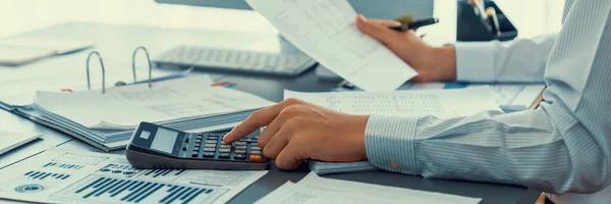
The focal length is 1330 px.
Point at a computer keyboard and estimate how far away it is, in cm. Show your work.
Pixel: (237, 60)
Edge pixels: (154, 60), (315, 64)
Size in pixels = sqrt((315 - 154)^2 + (64 - 60)^2) = 161 px
Actual size ≈ 26.4 cm
Distance = focal length * actual size / size in pixels = 1330 * 26.4 / 161 = 218.1 cm
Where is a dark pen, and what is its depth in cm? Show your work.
Pixel: (417, 24)
Edge pixels: (392, 29), (438, 19)
Size in pixels = sqrt((438 - 392)^2 + (29 - 19)^2) = 47 px
Actual size ≈ 7.4 cm
Distance = focal length * actual size / size in pixels = 1330 * 7.4 / 47 = 209.4 cm
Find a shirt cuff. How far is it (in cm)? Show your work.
Pixel: (391, 143)
Edge pixels: (379, 115), (407, 173)
Size in pixels = sqrt((407 - 379)^2 + (173 - 115)^2) = 64 px
Actual size ≈ 7.8 cm
Distance = focal length * actual size / size in pixels = 1330 * 7.8 / 64 = 162.1 cm
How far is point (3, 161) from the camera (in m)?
1.653
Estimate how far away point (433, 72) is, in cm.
206.2
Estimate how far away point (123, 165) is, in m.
1.628
